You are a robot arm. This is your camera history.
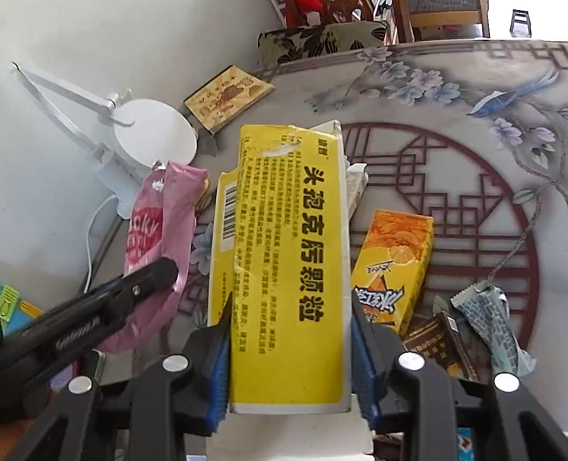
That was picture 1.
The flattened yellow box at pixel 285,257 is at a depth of eleven centimetres.
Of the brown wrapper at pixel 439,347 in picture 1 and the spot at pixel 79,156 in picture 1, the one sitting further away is the spot at pixel 79,156 in picture 1.
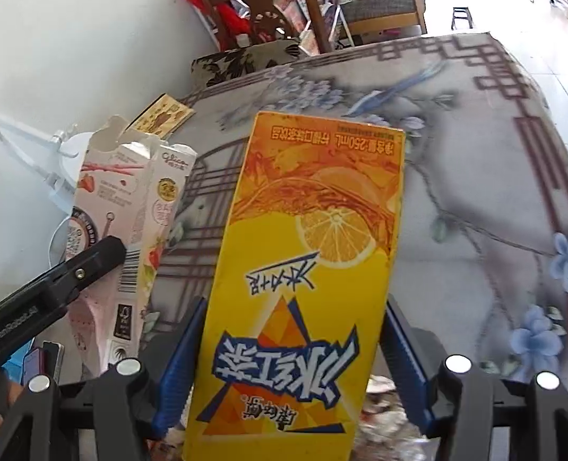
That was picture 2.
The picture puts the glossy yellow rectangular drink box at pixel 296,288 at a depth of ten centimetres.
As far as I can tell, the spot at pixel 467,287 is twenty-six centimetres from the camera.
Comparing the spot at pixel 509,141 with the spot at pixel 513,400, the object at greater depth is the spot at pixel 509,141.
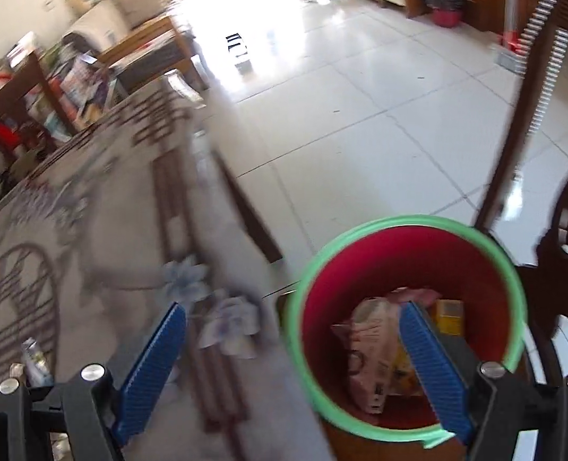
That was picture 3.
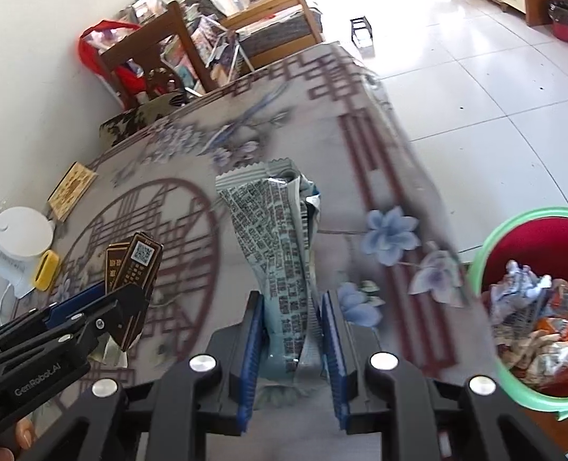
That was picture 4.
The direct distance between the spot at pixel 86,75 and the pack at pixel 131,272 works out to one hundred twenty-four centimetres.
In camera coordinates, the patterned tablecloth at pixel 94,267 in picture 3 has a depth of thirty-five centimetres.
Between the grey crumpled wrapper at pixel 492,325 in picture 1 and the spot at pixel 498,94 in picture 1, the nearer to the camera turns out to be the grey crumpled wrapper at pixel 492,325 in picture 1.
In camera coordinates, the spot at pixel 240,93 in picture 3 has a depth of one hundred eighty-five centimetres.
